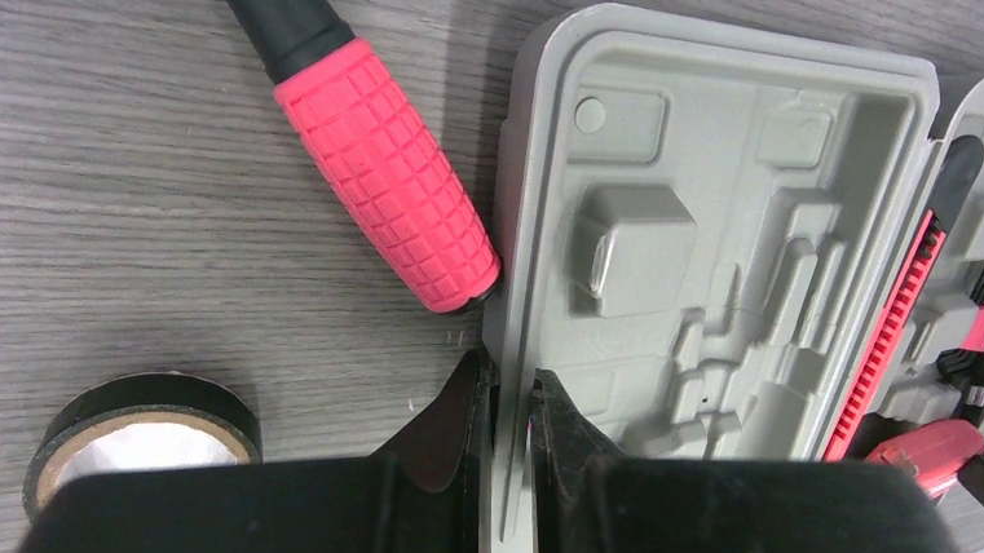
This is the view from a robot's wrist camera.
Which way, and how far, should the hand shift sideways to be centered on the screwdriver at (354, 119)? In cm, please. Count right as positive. -2.6
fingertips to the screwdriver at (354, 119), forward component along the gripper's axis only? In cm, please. 0.6
